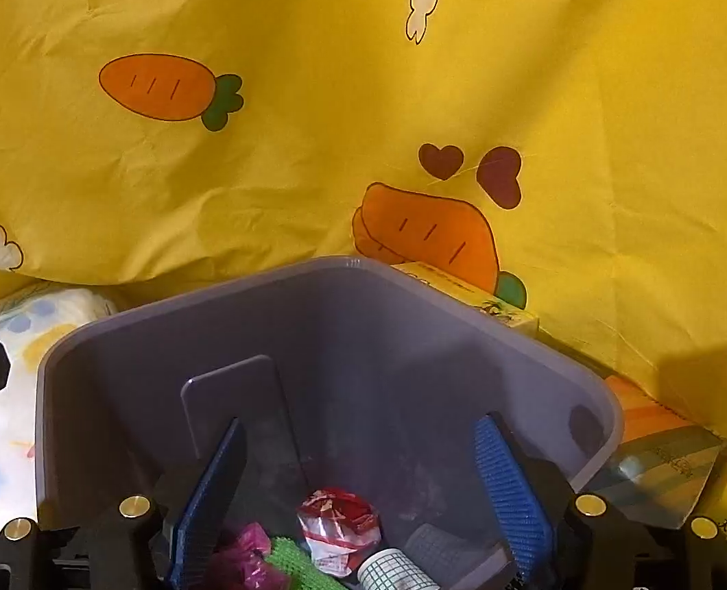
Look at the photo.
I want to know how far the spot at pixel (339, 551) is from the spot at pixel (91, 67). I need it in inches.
~22.1 inches
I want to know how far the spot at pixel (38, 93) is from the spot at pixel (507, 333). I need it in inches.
~20.1 inches
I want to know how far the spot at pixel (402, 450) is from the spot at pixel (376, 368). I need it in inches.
~2.8 inches
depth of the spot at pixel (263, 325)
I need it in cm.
Maybe 29.5 centimeters.
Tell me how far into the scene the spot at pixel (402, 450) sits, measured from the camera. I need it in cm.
The spot at pixel (402, 450) sits about 32.2 centimeters away.
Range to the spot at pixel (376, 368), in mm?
Looks like 319 millimeters.
